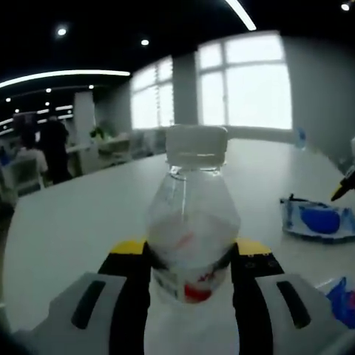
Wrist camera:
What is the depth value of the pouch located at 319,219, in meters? 0.227 m.
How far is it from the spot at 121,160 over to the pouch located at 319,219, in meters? 2.738 m.
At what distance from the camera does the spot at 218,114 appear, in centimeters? 262.6 cm.
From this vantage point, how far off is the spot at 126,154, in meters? 2.514 m.
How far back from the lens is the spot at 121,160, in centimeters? 260.8 cm.
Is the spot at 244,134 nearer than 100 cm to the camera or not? No.
